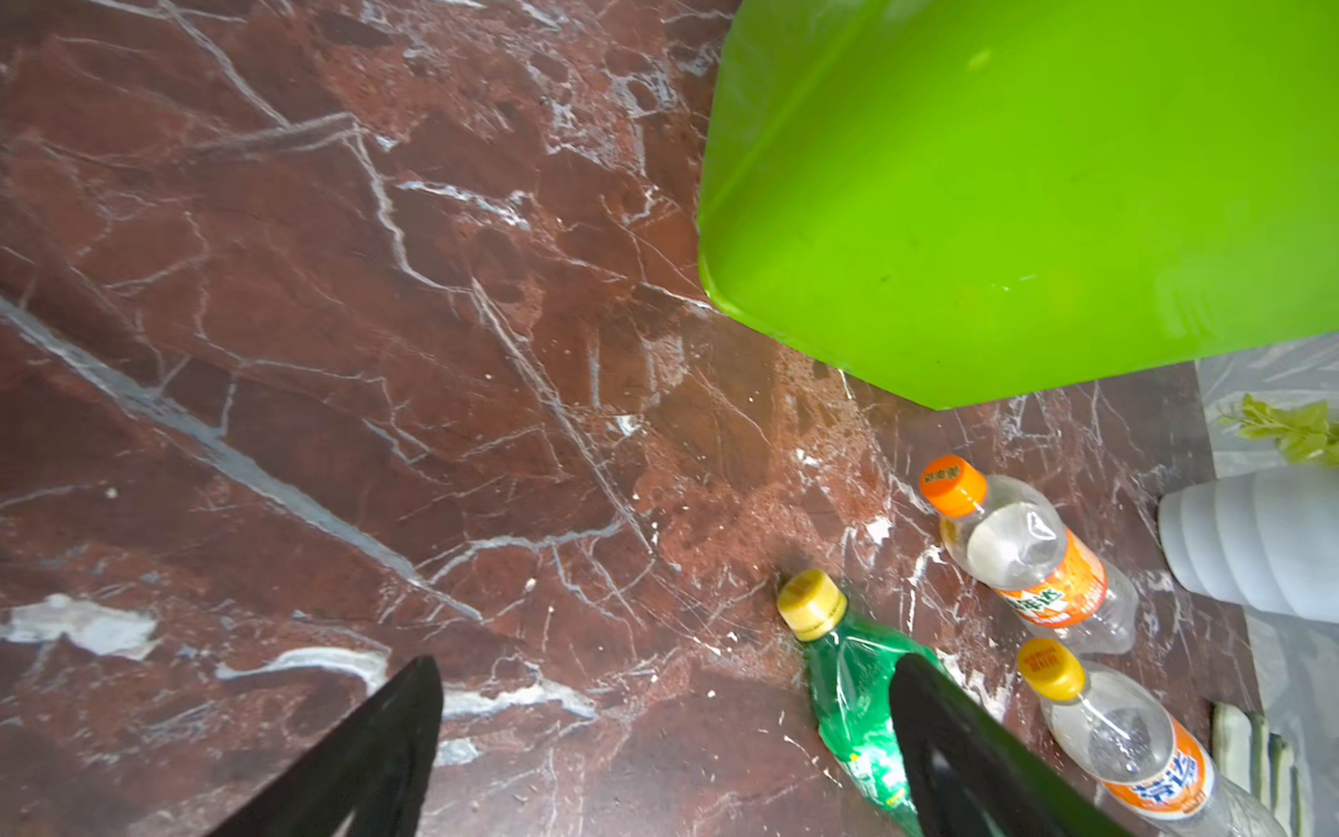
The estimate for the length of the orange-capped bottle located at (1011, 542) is 0.158 m.
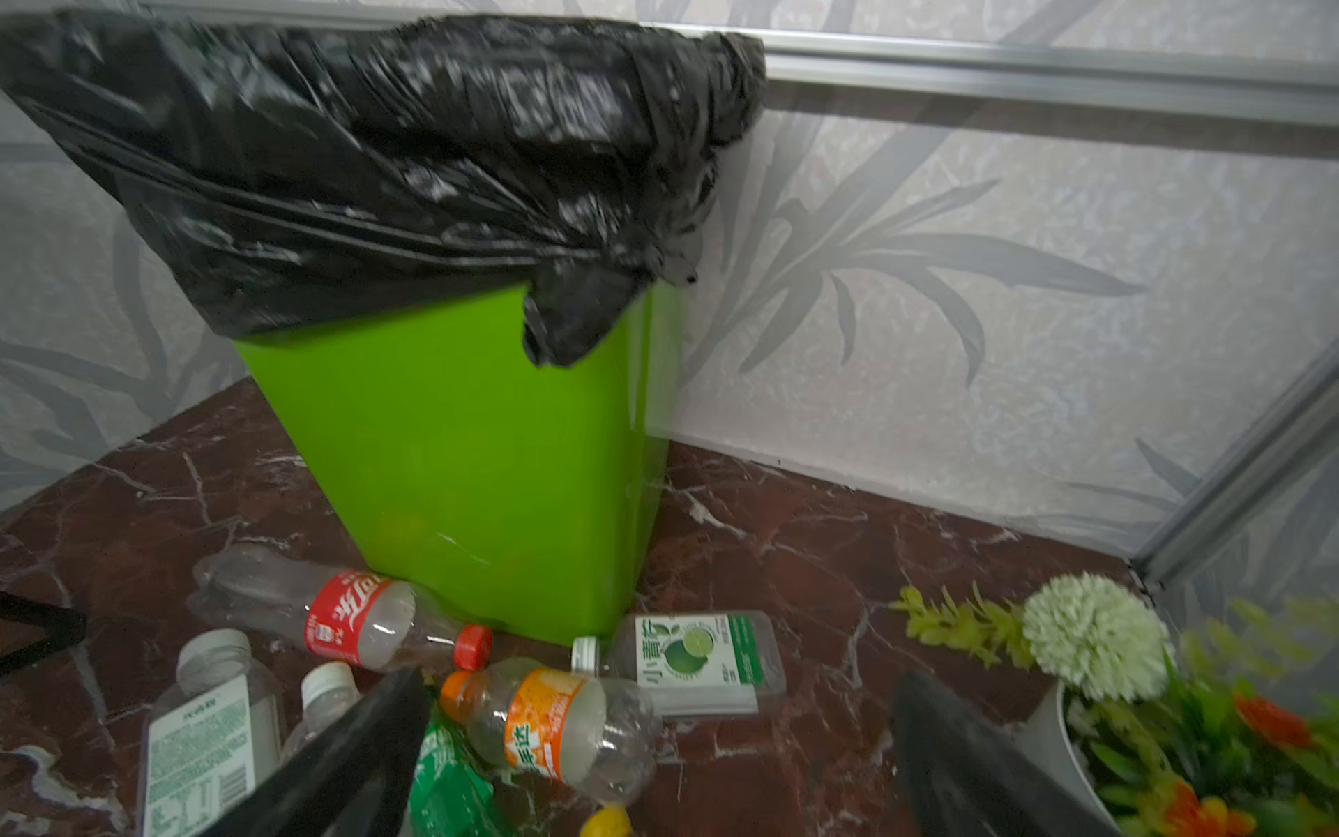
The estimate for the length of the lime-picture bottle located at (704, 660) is 0.156 m.
